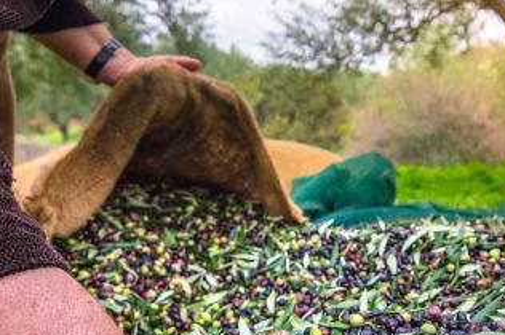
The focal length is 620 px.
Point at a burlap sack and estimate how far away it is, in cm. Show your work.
Pixel: (165, 149)
Opposite edges: (15, 171), (334, 155)
Size in the image = √((334 − 15)² + (171 − 155)²) = 319 px
Real size ≈ 60.0 cm
Distance = focal length × real size ÷ size in the image = 620 × 60.0 ÷ 319 = 116.6 cm
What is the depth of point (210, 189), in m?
1.340
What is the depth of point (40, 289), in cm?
56.5
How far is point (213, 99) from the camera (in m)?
1.191
